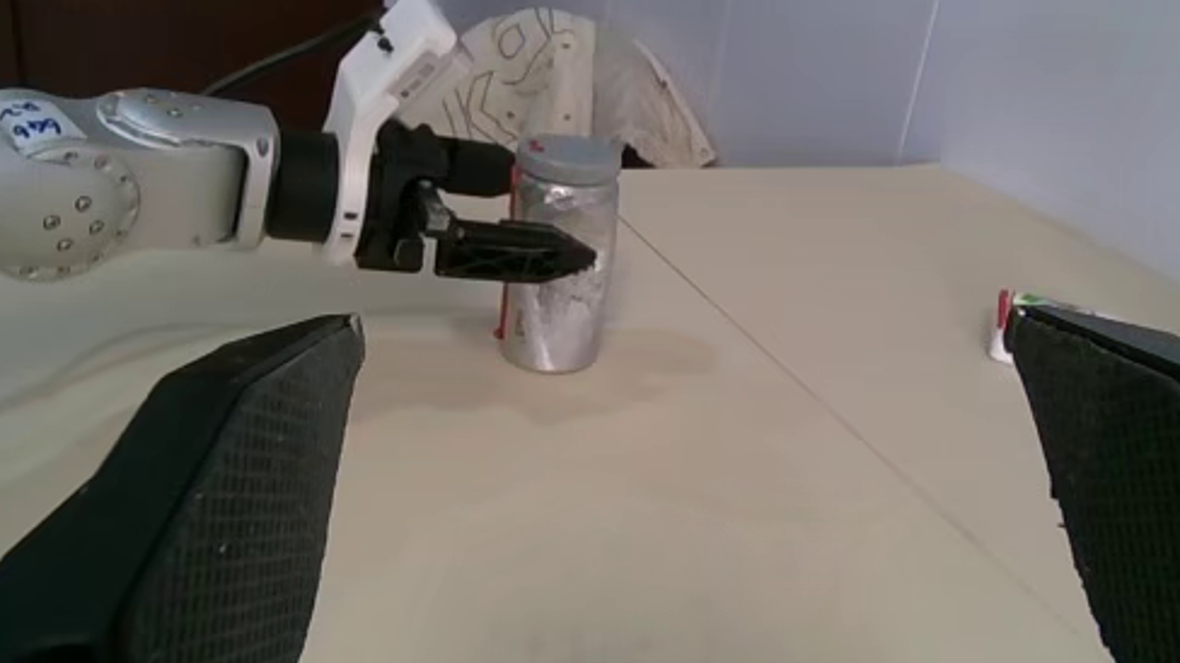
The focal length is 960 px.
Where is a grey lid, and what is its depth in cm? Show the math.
Location: (547, 158)
Endpoints: (518, 157), (616, 163)
Size in pixels = sqrt((616 - 518)^2 + (163 - 157)^2) = 98 px
Real size ≈ 4.5 cm
Distance = focal length * real size / size in pixels = 960 * 4.5 / 98 = 44.1 cm
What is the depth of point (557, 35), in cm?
137.7
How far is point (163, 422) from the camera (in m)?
0.071
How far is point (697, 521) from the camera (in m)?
0.385
